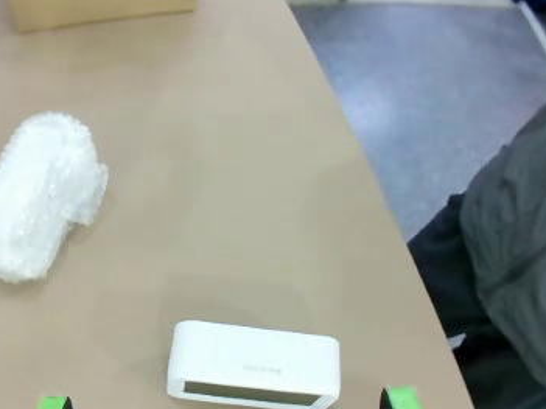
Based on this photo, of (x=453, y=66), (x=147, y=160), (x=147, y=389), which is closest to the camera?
(x=147, y=389)

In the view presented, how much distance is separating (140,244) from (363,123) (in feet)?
4.992

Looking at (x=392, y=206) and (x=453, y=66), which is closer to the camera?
(x=392, y=206)

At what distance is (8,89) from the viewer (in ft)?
2.008

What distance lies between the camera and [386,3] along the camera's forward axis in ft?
7.854

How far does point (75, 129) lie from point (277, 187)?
21.9 centimetres

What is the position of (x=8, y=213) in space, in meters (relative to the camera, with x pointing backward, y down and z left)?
(-0.437, 0.005, 0.220)

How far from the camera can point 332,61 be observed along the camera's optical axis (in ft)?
6.891

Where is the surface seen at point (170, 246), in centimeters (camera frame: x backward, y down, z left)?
(-53.9, 4.0, 9.9)

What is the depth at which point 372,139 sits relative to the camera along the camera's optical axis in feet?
6.306

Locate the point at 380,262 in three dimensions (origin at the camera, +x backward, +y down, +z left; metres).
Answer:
(-0.573, 0.058, -0.111)

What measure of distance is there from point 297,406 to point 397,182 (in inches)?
57.57

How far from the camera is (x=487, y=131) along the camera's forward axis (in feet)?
6.834

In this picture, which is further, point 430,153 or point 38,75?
point 430,153

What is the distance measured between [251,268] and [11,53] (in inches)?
16.18

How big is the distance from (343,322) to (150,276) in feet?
0.616

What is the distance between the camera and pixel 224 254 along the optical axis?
0.546m

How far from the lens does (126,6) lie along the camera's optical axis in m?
0.691

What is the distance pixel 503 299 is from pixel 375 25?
1.847 metres

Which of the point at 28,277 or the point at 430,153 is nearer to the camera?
the point at 28,277

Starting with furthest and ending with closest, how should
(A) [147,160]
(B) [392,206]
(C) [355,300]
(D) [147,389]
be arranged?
(B) [392,206], (A) [147,160], (C) [355,300], (D) [147,389]

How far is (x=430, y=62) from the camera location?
7.316 ft

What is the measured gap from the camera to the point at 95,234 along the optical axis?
53.3 cm
